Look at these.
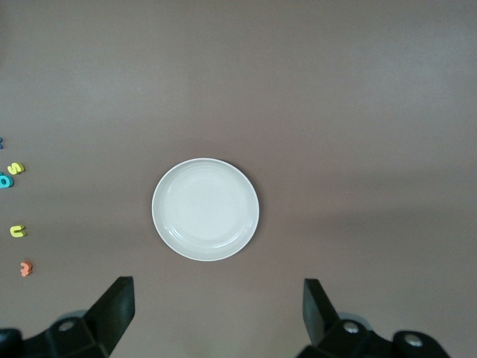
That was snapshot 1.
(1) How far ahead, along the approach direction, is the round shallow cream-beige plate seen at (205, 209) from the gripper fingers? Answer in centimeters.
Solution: 39 cm.
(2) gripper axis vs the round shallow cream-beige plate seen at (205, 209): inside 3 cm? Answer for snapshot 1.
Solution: No.
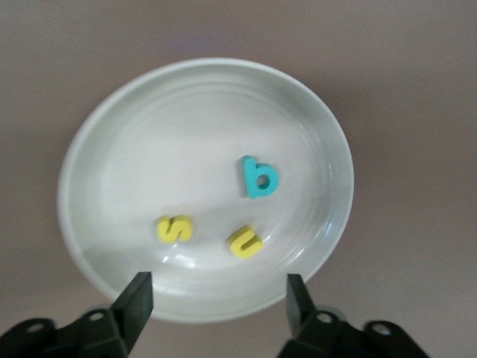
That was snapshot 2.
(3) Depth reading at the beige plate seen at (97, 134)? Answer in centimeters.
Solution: 17 cm.
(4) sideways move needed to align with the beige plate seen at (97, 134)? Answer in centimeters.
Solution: Left by 7 cm.
